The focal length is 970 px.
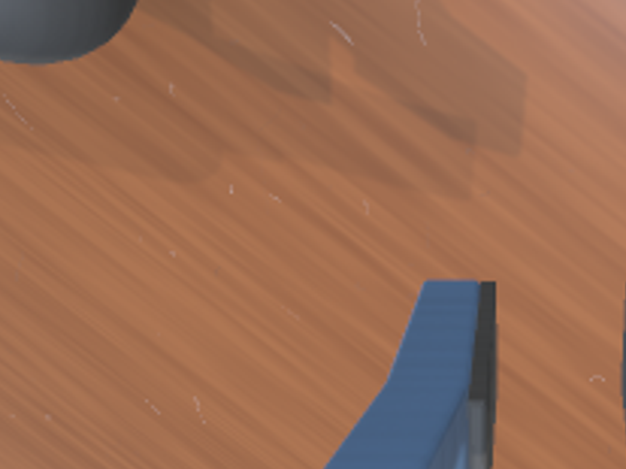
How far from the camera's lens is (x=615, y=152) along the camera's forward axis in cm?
17.2

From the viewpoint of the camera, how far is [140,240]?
0.869ft

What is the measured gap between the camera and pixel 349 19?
19.1cm

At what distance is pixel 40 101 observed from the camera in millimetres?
256

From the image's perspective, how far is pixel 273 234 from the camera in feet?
0.78

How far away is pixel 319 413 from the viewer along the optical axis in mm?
264

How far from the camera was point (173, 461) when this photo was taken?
0.32 metres

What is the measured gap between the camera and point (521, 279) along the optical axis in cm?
20.1
